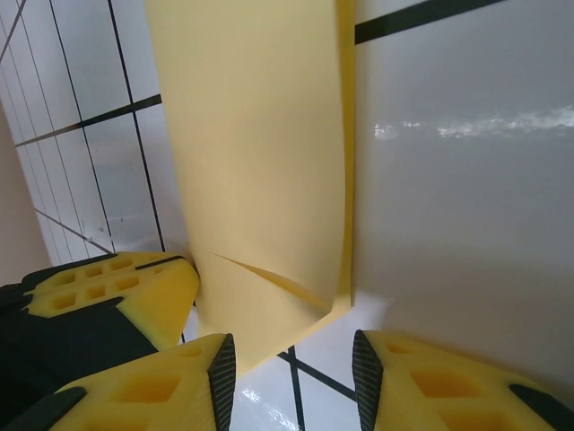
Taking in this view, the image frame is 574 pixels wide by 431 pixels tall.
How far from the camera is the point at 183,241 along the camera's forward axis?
0.173 meters

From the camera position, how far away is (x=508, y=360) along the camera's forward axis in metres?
0.071

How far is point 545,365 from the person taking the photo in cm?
6.6

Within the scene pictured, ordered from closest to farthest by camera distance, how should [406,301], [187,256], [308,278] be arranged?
[406,301] → [308,278] → [187,256]

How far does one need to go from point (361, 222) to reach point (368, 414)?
46mm

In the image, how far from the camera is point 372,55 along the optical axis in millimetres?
76

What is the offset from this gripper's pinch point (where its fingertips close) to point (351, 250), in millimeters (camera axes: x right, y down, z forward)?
(15, -26, 2)

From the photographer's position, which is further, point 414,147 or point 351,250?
point 351,250

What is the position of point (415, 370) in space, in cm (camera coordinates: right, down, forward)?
(2.5, 3.0, 6.9)

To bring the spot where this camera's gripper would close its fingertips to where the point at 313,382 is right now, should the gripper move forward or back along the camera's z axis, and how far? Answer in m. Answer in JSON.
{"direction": "forward", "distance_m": 0.031}

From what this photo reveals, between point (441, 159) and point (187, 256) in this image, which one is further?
point (187, 256)

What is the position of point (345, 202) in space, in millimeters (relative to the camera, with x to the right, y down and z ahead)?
(15, -4, 91)

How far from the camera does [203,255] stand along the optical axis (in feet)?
0.518

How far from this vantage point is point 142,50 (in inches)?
5.99

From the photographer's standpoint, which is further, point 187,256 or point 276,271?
point 187,256

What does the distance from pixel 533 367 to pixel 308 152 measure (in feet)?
0.225

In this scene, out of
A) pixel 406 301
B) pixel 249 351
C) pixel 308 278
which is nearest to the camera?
pixel 406 301

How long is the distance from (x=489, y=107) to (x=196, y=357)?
7.5 centimetres

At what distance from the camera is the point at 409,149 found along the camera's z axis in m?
0.075

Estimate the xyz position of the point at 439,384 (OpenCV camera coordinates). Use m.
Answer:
(0.031, 0.033, 0.071)

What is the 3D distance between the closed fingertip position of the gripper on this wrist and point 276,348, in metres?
0.040

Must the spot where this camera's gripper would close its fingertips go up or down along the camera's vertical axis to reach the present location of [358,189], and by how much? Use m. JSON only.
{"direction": "up", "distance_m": 0.042}

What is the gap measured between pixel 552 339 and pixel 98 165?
26.3cm

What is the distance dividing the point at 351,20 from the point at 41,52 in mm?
305

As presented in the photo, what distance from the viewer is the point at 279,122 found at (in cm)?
10.1

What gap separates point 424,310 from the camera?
83mm
